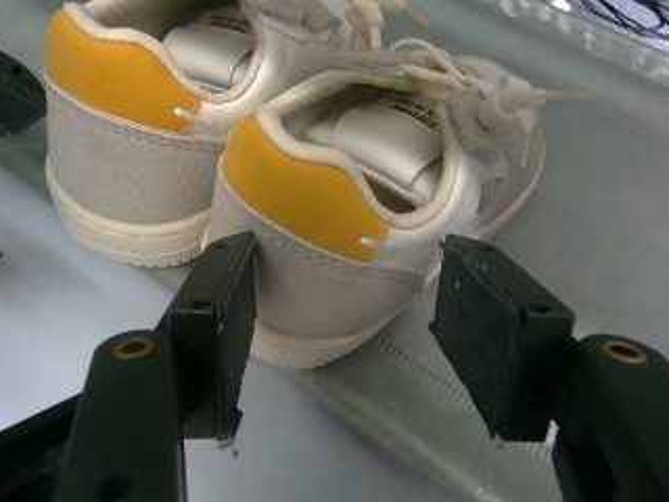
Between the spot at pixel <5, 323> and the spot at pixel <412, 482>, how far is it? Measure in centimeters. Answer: 13.5 centimeters or so.
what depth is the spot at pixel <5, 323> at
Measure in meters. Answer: 0.136 meters, roughly.
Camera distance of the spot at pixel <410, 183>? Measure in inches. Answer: Roughly 4.2 inches from the viewpoint.
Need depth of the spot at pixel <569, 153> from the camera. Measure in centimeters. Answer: The camera is 22.3 centimeters from the spot at pixel <569, 153>.
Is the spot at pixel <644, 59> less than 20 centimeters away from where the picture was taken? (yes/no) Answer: No
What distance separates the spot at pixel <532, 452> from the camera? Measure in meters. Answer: About 0.142 meters.
